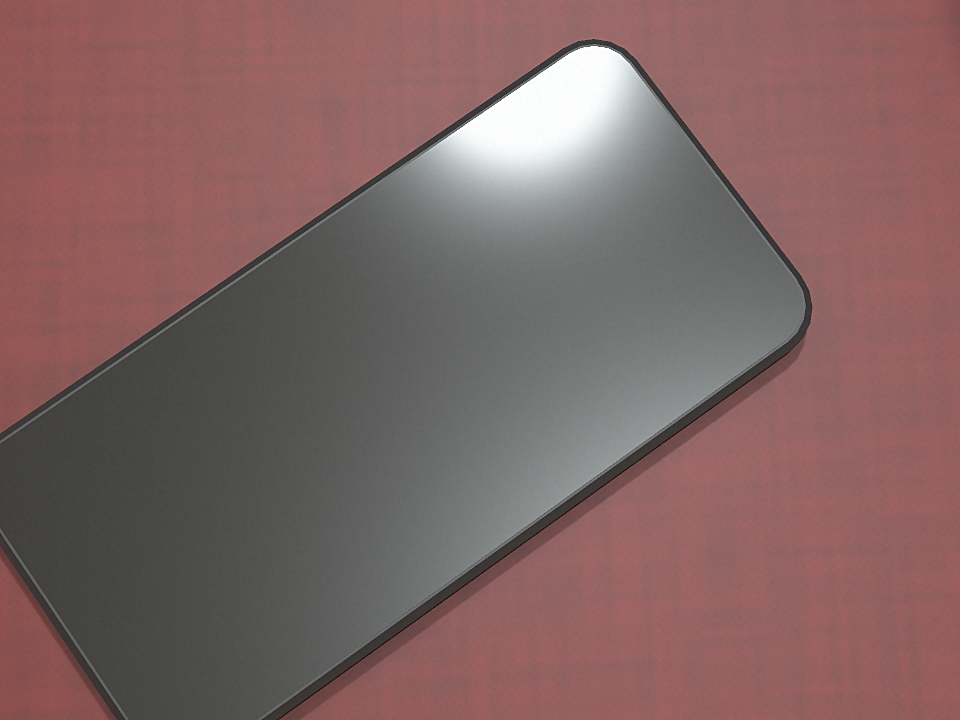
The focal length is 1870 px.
Q: What's the z-distance of the point at (278, 432) from the camera? Answer in a sentence.
A: Along the camera's viewing axis, the point at (278, 432) is 33.9 centimeters out.
Q: Guess how far the point at (659, 249) is from the lens. Answer in a sentence.
A: In camera coordinates, the point at (659, 249) has a depth of 34.6 centimeters.
Q: What's the camera depth reading for the point at (696, 213)? Answer in a sentence.
A: The distance between the camera and the point at (696, 213) comes out to 34.7 centimeters.
Q: Estimate the distance from the camera to the point at (784, 598). Answer in a sentence.
A: The distance between the camera and the point at (784, 598) comes out to 34.3 centimeters.
